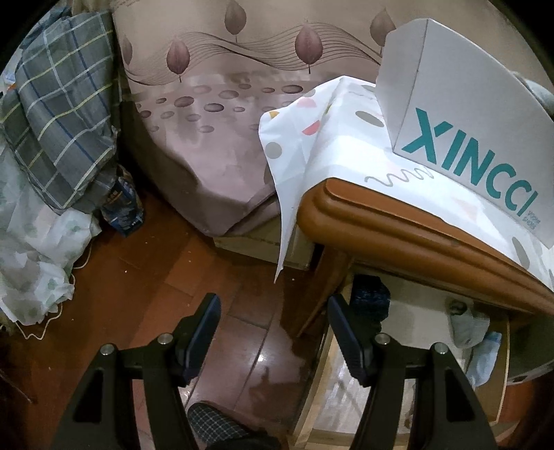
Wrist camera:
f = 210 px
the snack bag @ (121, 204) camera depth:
0.60 m
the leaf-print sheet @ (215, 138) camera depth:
0.44 m
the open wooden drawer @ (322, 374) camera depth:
0.18 m
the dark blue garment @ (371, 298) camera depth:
0.26 m
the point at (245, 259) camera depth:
0.64 m
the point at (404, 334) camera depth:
0.26 m
